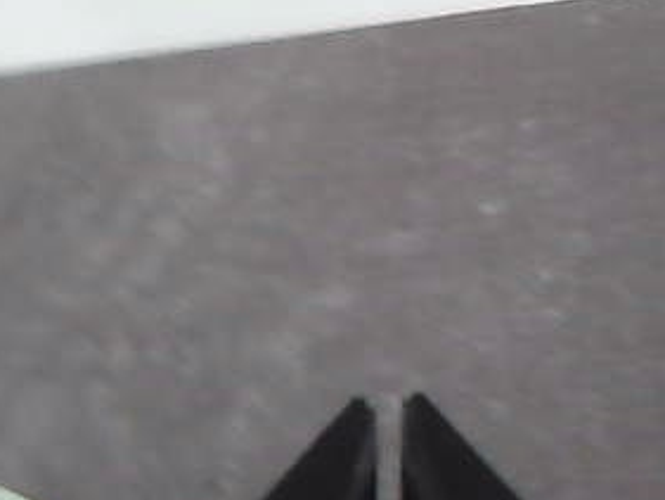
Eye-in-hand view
The picture puts pixel (320, 425) at a depth of 37.5 cm.
Behind pixel (446, 344), at a greater camera distance, sits pixel (405, 133), by 16.8 cm.
The range from the camera to pixel (441, 477) is 10.1 cm.
Out of pixel (588, 209) and pixel (76, 93), the one further from the camera is pixel (76, 93).
Measured from the camera, pixel (562, 181) is 49.1 cm away.
